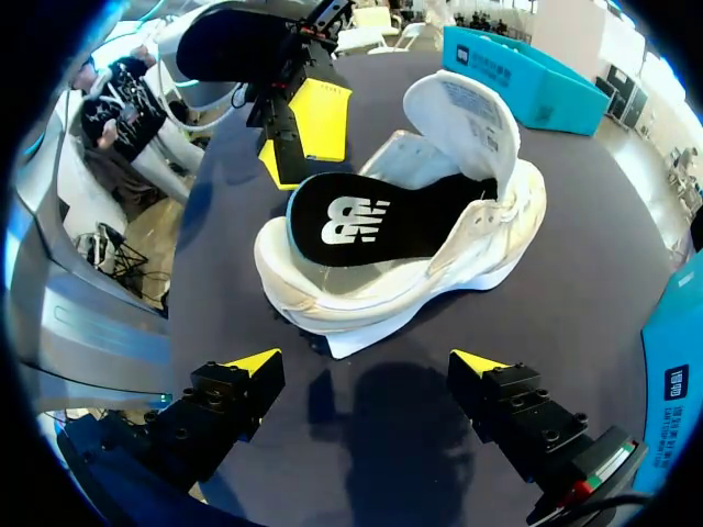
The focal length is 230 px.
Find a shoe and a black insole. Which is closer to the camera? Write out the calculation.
Shoe: at (353, 306), depth ≈ 12.0 cm
Black insole: at (399, 222), depth ≈ 16.4 cm
Compare the depths: 12.0 < 16.4
Closer: shoe
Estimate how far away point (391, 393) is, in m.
0.175
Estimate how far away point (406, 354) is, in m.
0.187
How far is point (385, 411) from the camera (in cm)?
17.0
